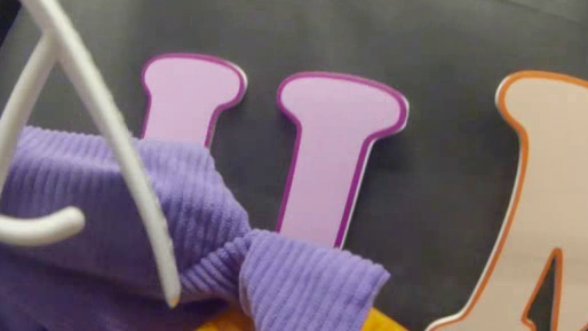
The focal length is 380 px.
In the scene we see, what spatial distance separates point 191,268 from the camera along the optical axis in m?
0.119

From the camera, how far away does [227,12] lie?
393 mm

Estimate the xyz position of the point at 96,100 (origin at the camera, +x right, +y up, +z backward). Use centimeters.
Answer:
(-5.1, 1.8, -8.3)

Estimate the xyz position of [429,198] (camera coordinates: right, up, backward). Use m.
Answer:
(0.120, -0.035, -0.307)

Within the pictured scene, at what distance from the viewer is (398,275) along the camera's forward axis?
312 mm

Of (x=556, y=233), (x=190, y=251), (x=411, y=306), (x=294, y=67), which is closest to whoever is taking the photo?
(x=190, y=251)

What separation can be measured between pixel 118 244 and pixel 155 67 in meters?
0.378

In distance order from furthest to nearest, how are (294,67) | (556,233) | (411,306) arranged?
(294,67), (411,306), (556,233)

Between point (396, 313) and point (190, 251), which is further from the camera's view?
point (396, 313)

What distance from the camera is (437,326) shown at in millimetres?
290

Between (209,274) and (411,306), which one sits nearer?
(209,274)

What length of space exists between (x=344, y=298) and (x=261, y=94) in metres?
0.294

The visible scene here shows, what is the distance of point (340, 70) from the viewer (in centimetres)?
34.3

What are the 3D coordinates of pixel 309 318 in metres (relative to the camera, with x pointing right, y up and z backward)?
(0.005, -0.054, -0.105)

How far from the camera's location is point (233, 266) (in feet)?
0.405

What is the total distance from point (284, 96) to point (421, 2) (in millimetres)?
180

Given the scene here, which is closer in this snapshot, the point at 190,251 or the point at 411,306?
the point at 190,251

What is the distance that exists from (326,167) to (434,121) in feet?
0.360

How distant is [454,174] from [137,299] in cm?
27.3

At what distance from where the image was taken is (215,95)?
0.389 m

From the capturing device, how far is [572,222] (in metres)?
0.248

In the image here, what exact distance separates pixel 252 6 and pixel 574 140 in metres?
0.371

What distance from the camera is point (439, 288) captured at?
298mm
